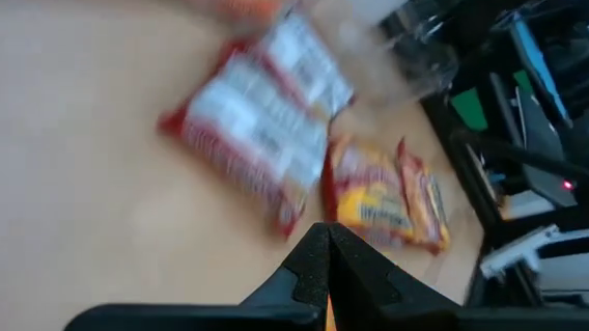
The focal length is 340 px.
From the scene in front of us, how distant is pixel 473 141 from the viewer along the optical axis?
2.050ft

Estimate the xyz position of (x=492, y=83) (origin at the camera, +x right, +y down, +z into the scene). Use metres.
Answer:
(0.580, -0.240, 0.989)

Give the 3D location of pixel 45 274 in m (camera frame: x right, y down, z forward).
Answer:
(-0.130, 0.057, 0.171)

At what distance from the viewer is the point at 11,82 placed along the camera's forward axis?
0.191m

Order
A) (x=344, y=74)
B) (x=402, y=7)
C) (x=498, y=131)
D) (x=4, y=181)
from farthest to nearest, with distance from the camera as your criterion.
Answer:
(x=498, y=131) → (x=402, y=7) → (x=344, y=74) → (x=4, y=181)

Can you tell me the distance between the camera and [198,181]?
25.5 cm

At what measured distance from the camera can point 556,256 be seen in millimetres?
2648

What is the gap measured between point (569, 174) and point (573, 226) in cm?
9.4

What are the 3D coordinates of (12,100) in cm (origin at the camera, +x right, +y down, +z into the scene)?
(-15.9, -3.7, 18.8)

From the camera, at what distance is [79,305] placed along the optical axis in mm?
176

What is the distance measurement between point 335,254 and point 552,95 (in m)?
1.359

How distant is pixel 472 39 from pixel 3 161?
0.615m

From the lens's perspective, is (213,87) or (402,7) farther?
(402,7)

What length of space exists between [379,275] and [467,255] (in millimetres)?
582

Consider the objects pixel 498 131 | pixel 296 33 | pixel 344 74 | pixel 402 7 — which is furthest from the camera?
pixel 498 131

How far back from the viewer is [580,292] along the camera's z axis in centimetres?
258.9

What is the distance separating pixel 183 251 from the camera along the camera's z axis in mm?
227

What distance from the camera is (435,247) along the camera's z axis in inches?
17.42

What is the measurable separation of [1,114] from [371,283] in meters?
0.218

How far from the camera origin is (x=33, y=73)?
0.659 ft

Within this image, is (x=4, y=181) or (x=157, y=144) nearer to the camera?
(x=4, y=181)

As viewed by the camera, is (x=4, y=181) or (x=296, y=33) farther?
(x=296, y=33)

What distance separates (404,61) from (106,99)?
551 mm
